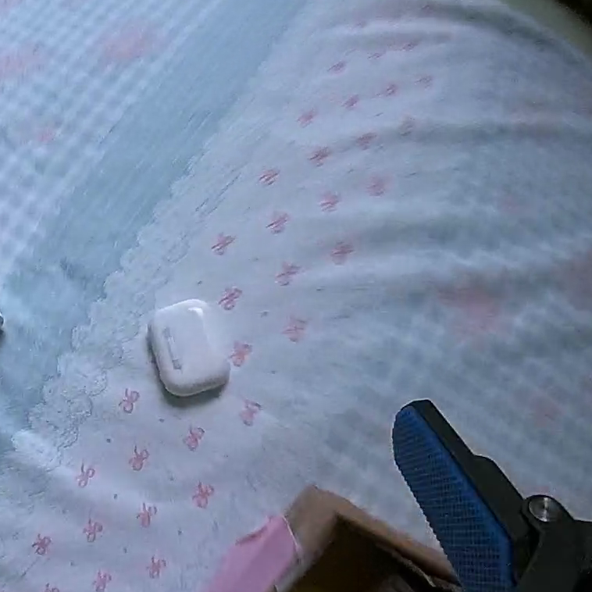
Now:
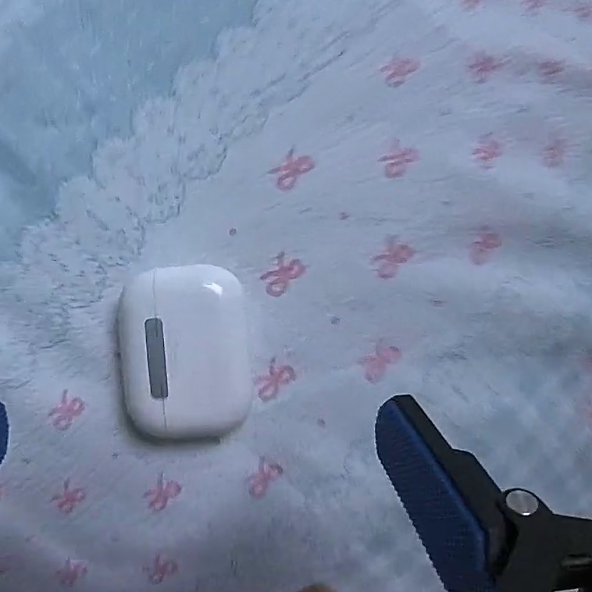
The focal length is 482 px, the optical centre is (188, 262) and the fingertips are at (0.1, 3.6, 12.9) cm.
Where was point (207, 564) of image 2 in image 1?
[232, 482]
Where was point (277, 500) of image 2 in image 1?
[262, 424]
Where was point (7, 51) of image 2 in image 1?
[60, 213]
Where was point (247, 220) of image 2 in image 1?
[205, 274]
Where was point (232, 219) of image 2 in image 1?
[197, 276]
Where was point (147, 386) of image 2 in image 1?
[171, 366]
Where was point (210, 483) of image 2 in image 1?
[220, 423]
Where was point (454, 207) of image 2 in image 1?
[316, 238]
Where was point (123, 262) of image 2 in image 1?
[146, 310]
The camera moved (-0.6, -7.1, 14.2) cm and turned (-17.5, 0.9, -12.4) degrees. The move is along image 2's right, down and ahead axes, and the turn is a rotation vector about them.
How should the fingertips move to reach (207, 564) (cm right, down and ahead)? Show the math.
Same point in image 1: (232, 482)
Lens distortion: too large to triangulate
Depth by eye ≈ 16.6 cm
Right of the camera ≈ 0.8 cm
Down from the camera ≈ 12.1 cm
From the fingertips = (right, down, depth) − fingertips = (0.8, 12.1, 16.6) − (0.1, 3.6, 12.9) = (0.7, 8.5, 3.7) cm
Would closing now pinch that exact spot? no
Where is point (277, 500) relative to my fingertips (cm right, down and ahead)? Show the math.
Same point in image 1: (262, 424)
Lens distortion: significant, but it mostly cancels in the depth
Corrected for the turn = (262, 424) rotated by (17.5, -0.9, 12.4) degrees = (231, 282)
Shift in y = 282 − 500 = -218 px
Pixels from centre = 282 − 262 = 20 px
Depth = (focal length × move down − pixels from centre × move ahead) ÷ shift = (482 × (-7.1) − 20 × 14.2) ÷ (-218) = (-3422.2 − 284) ÷ (-218) = -3706.2 ÷ (-218) = 17.0 cm
Right of the camera ≈ 3.5 cm
Down from the camera ≈ 9.3 cm
From the fingertips = (right, down, depth) − fingertips = (3.5, 9.3, 17.0) − (0.1, 3.6, 12.9) = (3.4, 5.7, 4.1) cm
Would closing now pinch that exact spot? no
